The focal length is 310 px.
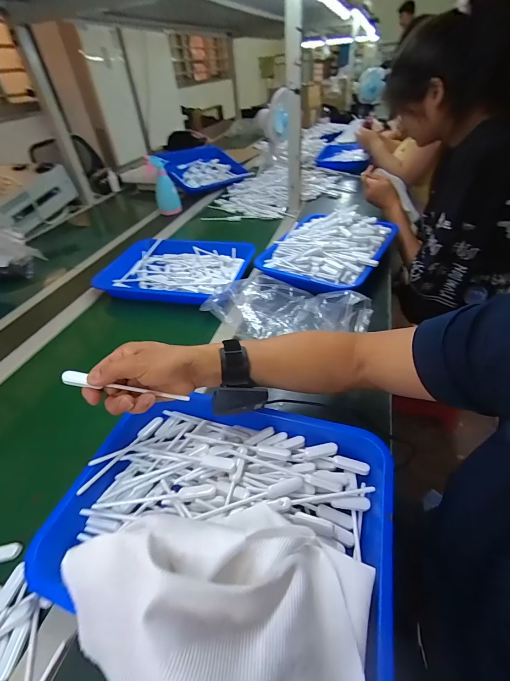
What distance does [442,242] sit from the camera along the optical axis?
0.76 m

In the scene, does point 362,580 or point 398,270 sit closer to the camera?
point 362,580

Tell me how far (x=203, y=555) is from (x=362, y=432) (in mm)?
249

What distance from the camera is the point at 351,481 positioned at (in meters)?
0.39

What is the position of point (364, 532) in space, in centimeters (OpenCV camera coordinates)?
(12.3, 21.6, 35.3)

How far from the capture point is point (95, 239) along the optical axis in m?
1.31

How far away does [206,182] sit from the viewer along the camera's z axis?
1.32 m

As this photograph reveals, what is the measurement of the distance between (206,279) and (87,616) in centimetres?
64.6

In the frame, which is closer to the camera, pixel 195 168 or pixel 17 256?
pixel 17 256

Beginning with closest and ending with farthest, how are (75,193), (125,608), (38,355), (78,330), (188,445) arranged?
1. (125,608)
2. (188,445)
3. (38,355)
4. (78,330)
5. (75,193)

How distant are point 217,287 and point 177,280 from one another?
11.2 cm

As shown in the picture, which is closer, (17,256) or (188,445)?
(188,445)

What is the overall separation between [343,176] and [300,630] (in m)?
1.51

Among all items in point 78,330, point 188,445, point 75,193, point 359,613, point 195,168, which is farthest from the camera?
point 195,168

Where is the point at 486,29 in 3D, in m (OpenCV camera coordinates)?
(0.500, -0.672, 0.679)

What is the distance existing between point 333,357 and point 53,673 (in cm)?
42.5

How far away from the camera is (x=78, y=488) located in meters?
0.38

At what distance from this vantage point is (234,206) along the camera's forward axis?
1181 millimetres

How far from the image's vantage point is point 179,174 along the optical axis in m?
1.33

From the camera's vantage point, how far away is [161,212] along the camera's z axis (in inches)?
45.47

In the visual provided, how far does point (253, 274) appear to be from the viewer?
2.554 ft

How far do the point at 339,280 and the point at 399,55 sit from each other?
56.2 centimetres

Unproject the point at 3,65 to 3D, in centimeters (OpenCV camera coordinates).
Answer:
(-149.5, -163.2, 186.5)
